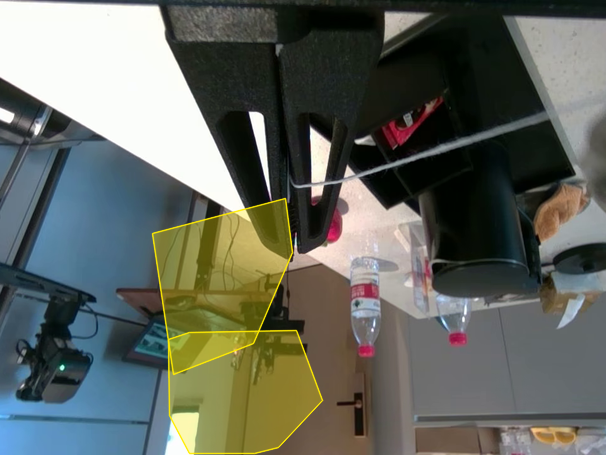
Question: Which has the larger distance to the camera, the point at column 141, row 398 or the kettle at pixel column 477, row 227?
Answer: The point at column 141, row 398

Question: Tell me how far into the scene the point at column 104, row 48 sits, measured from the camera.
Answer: 0.44 m

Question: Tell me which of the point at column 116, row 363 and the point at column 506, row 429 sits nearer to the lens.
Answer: The point at column 116, row 363

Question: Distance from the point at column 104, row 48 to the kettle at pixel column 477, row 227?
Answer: 0.47 m

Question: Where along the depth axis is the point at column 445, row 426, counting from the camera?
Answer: 2.07 m

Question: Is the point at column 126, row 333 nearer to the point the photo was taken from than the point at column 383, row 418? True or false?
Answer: True

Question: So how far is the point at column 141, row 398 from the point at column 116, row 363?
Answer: 0.18 m

